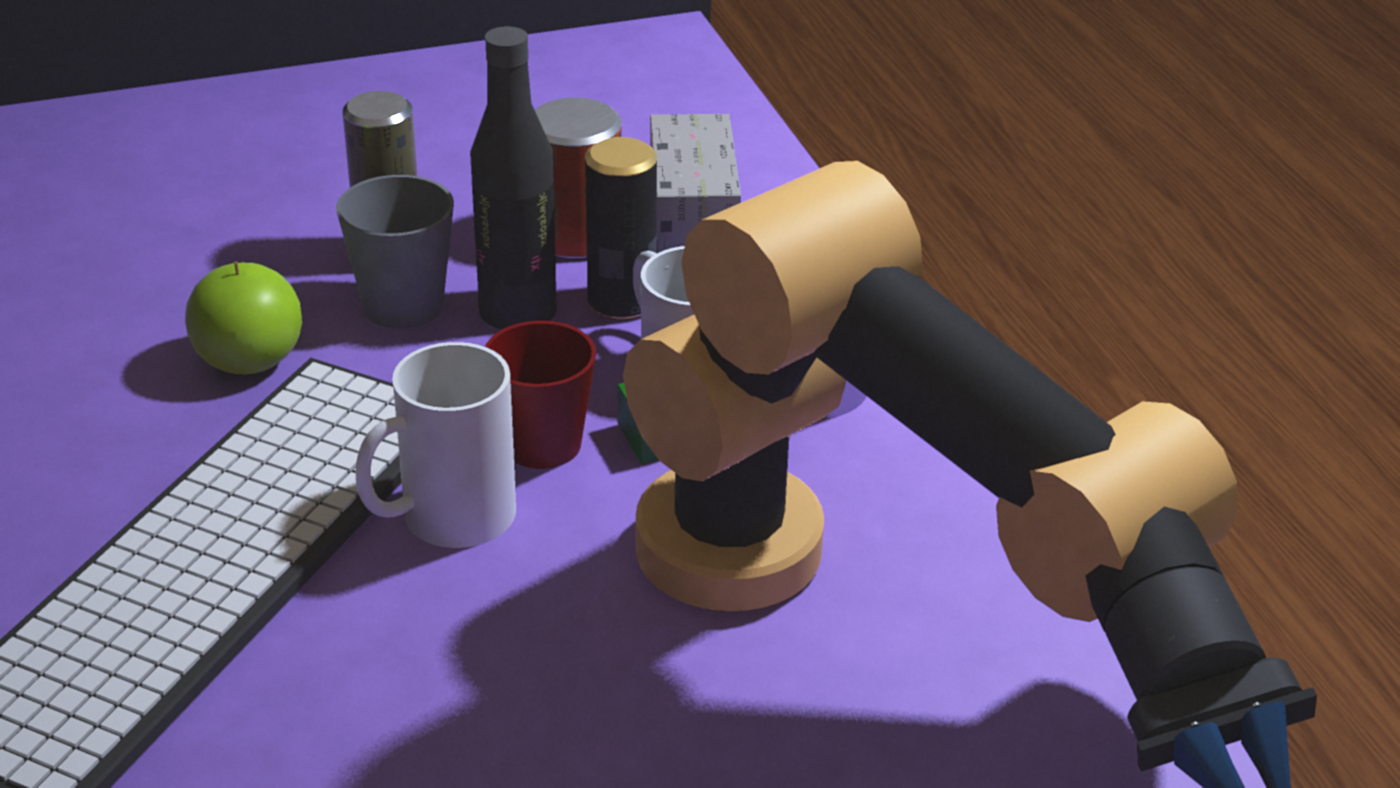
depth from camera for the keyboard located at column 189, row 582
Approx. 1.30 metres

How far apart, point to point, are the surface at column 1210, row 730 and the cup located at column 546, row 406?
Approx. 0.51 metres

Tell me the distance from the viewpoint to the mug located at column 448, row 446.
Approx. 1.30 metres

